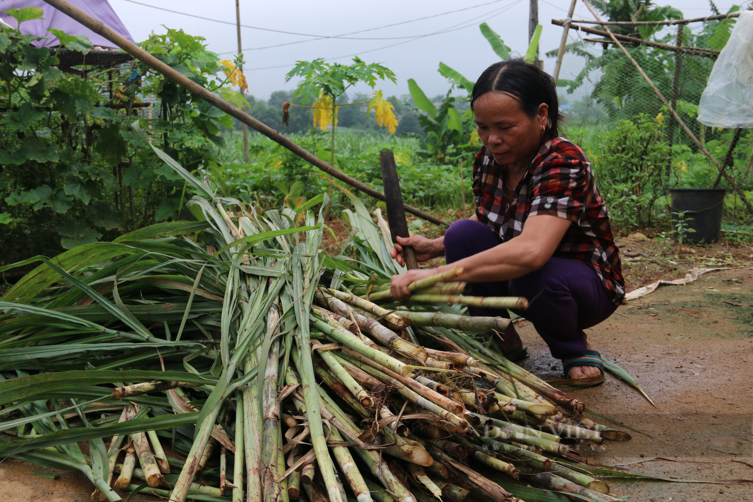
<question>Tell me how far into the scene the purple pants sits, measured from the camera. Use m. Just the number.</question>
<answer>1.8</answer>
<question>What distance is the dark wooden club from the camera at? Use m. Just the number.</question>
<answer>2.1</answer>
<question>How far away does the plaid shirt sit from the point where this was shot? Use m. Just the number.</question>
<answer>1.7</answer>
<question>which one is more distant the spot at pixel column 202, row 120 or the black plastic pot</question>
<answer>black plastic pot</answer>
